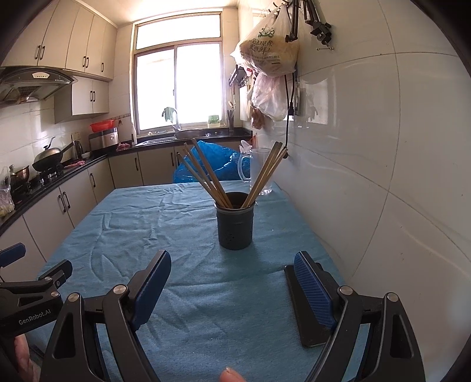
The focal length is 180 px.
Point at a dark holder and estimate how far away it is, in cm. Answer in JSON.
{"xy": [234, 223], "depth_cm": 34.1}
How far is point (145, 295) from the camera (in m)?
0.071
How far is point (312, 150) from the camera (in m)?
0.585
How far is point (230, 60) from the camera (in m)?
1.639
